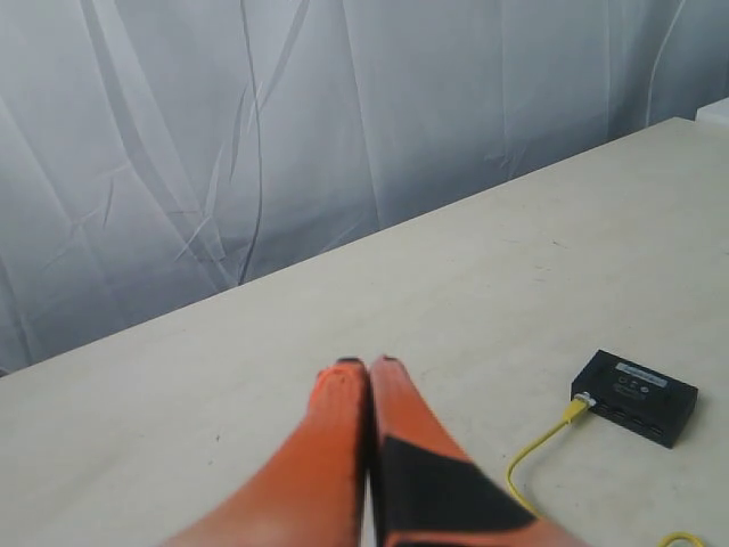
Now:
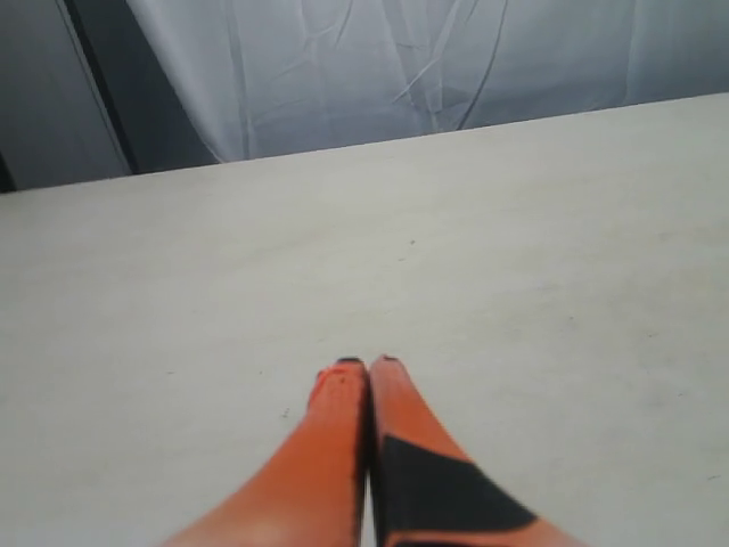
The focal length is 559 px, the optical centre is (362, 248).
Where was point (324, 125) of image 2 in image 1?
[109, 298]
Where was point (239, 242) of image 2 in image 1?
[40, 484]
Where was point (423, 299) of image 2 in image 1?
hidden
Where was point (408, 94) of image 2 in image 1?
[188, 250]
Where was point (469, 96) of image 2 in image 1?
[248, 239]
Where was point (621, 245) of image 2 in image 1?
hidden
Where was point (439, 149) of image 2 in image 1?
[229, 311]
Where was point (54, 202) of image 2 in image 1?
out of view
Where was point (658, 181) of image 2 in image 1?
[413, 313]
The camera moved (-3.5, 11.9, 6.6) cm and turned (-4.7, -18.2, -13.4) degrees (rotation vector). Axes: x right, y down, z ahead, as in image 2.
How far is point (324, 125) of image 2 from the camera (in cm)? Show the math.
In image 1: (109, 298)
Lens distortion: small
Without the rotation = (109, 298) rotated by (4.7, 18.2, 13.4) degrees = (301, 215)
Parallax in y = 215 - 125 = 90 px
Pixels from centre = 215 - 248 = -33 px
Depth = (focal length * move down - pixels from centre * move ahead) / parallax = (559 * 11.9 - (-33) * 6.6) / 90 = (6652.1 - (-217.8)) / 90 = 6869.9 / 90 = 76.3 cm
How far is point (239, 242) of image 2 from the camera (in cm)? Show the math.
In image 1: (40, 484)
Lens distortion: small
Without the rotation = (40, 484) rotated by (4.7, 18.2, 13.4) degrees = (217, 357)
Parallax in y = 357 - 242 = 115 px
Pixels from centre = 357 - 248 = 109 px
Depth = (focal length * move down - pixels from centre * move ahead) / parallax = (559 * 11.9 - 109 * 6.6) / 115 = (6652.1 - 719.4) / 115 = 5932.7 / 115 = 51.6 cm
